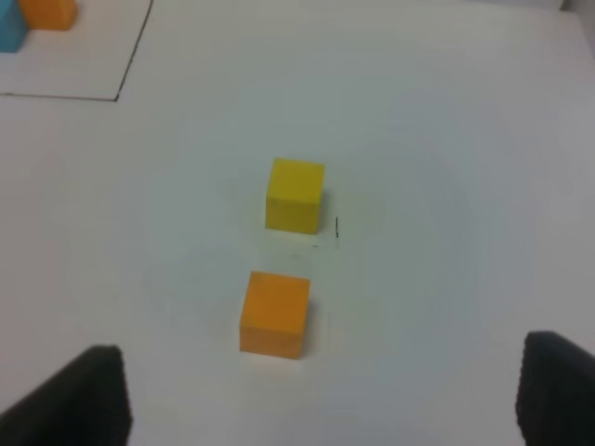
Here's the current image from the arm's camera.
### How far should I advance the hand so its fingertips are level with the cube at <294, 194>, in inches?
Close to 11.8 in.

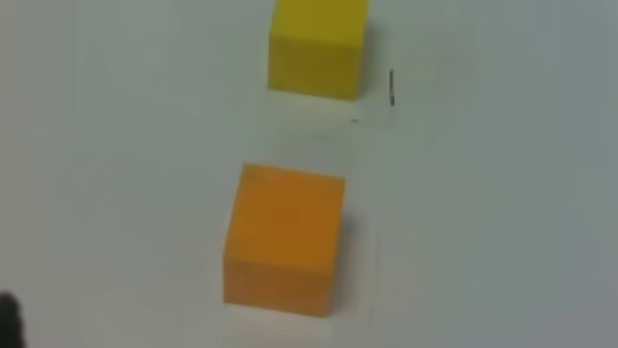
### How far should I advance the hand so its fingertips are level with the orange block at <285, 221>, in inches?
Close to 8.6 in.

